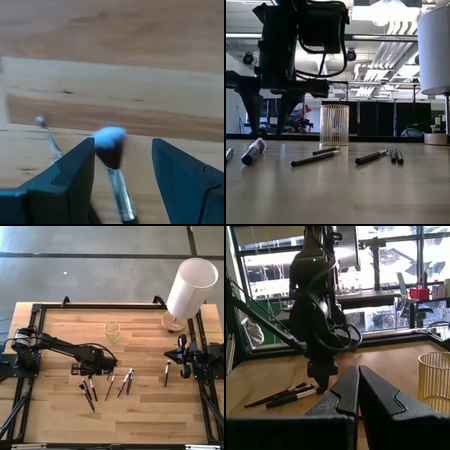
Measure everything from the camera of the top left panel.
Question: Sideways distance, fingertips to the white-tipped brush at [109, 140]? Reply in plain English.
Answer: Best guess: 0.009 m to the left.

Question: Along the approach direction, how far must the gripper still advance to reach the white-tipped brush at [109, 140]? Reply in plain English.
Answer: 0.022 m in the pointing direction.

